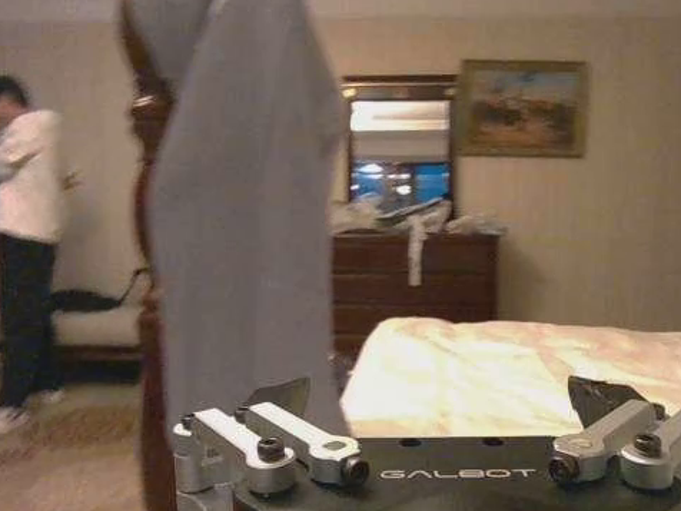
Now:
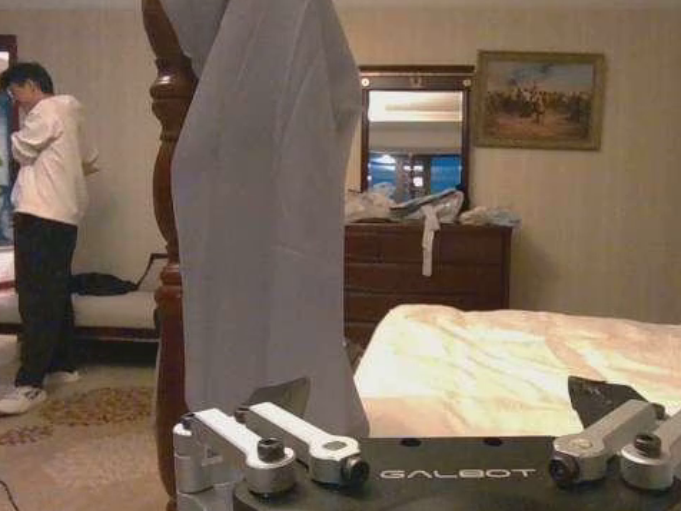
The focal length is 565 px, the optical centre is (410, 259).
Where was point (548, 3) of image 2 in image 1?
[530, 12]
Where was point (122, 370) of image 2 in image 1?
[106, 388]
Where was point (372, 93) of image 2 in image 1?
[357, 104]
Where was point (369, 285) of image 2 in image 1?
[357, 296]
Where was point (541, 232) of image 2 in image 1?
[528, 240]
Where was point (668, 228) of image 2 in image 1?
[654, 233]
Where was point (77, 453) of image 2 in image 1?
[61, 476]
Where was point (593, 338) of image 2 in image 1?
[583, 348]
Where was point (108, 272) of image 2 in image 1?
[89, 289]
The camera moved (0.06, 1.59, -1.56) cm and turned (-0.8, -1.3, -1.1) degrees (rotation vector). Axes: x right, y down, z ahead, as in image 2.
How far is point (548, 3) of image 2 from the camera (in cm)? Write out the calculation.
In image 1: (530, 12)
Lens distortion: small
Without the rotation = (530, 12) rotated by (0.8, 1.3, 1.1) degrees = (549, 4)
Parallax in x = 549 - 548 = 1 px, too small to triangulate
Depth by eye ~ 367.1 cm
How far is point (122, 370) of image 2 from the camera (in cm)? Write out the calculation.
In image 1: (106, 388)
Lens distortion: small
Without the rotation = (106, 388) rotated by (0.8, 1.3, 1.1) degrees = (121, 373)
Parallax in y = 373 - 370 = 3 px, too small to triangulate
Depth by eye ~ 328.7 cm
